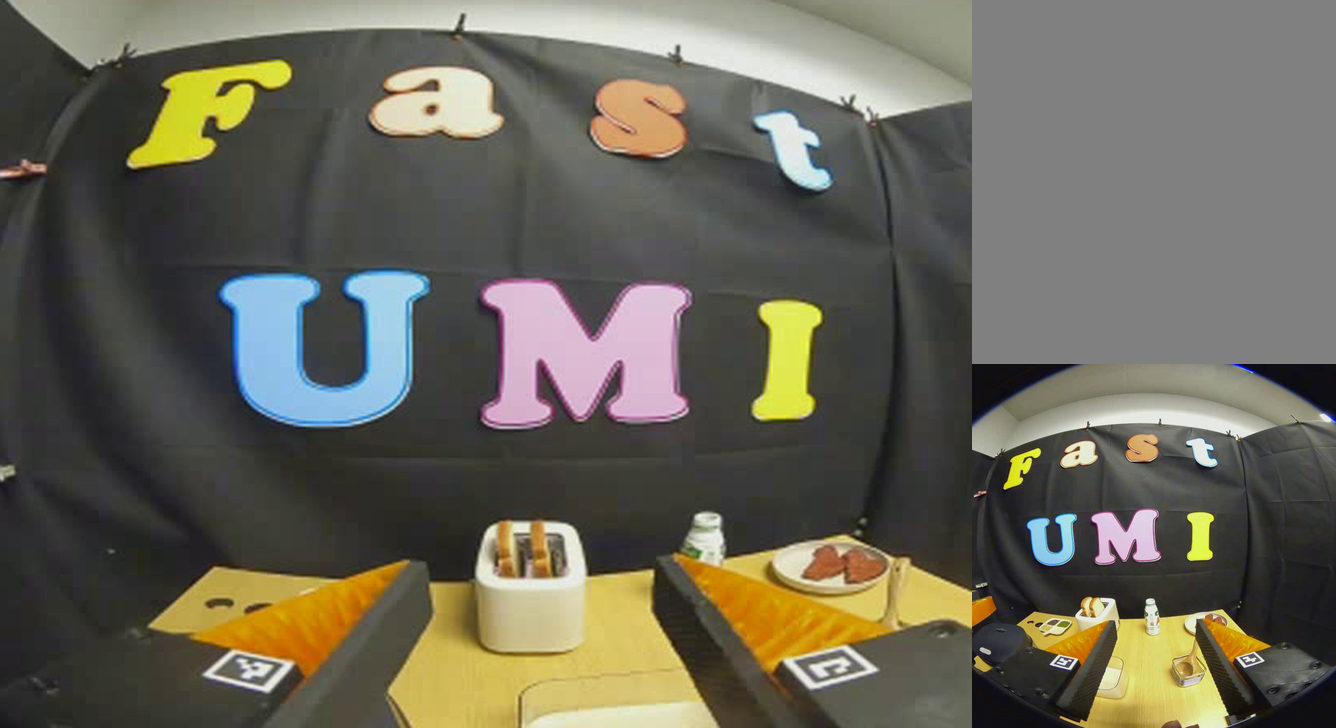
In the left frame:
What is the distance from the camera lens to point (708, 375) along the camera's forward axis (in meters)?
0.785

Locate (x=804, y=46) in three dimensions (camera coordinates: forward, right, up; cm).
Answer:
(81.7, 72.3, 86.0)

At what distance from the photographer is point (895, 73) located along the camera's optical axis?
0.842 m

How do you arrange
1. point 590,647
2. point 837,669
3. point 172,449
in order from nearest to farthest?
point 837,669 < point 590,647 < point 172,449

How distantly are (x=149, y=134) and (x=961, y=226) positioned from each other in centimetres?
155.9

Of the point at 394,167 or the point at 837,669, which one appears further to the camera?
the point at 394,167

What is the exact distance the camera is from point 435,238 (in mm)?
741

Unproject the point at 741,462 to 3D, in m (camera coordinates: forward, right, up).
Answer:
(0.799, 0.437, -0.196)

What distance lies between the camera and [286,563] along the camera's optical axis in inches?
28.82

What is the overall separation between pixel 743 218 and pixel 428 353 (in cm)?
59.4

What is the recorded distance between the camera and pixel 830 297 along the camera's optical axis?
2.638 ft

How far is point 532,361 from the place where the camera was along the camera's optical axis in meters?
0.746

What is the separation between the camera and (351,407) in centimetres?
74.3

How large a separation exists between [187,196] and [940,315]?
1.419m

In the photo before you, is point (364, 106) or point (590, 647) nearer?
point (590, 647)

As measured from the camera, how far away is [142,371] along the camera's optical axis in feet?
2.284

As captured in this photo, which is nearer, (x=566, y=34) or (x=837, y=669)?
(x=837, y=669)

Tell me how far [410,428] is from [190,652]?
2.228ft

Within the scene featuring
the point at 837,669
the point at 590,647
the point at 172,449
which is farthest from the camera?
the point at 172,449

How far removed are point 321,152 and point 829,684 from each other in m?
0.848

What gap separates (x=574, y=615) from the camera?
50.8cm

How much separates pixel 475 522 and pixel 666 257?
0.561 metres

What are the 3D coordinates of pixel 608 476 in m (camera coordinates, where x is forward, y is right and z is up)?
(0.776, 0.189, -0.202)
